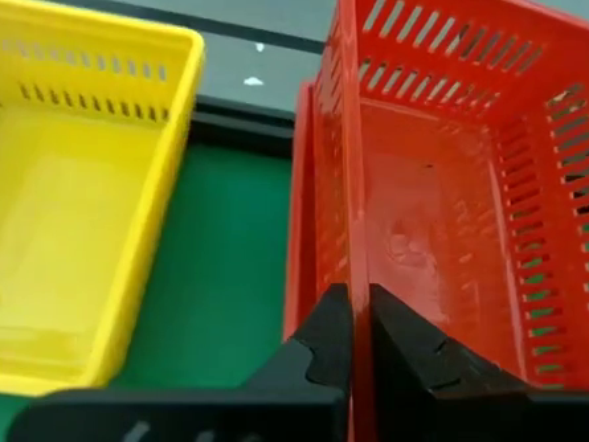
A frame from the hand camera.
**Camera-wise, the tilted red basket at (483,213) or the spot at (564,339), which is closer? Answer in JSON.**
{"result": "spot at (564,339)"}

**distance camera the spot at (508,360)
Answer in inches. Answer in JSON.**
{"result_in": 6.3}

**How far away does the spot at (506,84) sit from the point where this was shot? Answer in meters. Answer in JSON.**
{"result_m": 0.176}

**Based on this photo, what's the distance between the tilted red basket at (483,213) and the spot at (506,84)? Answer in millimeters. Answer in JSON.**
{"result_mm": 55}

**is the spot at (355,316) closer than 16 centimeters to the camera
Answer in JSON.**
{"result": true}

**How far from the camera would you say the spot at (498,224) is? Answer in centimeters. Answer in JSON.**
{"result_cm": 18.1}

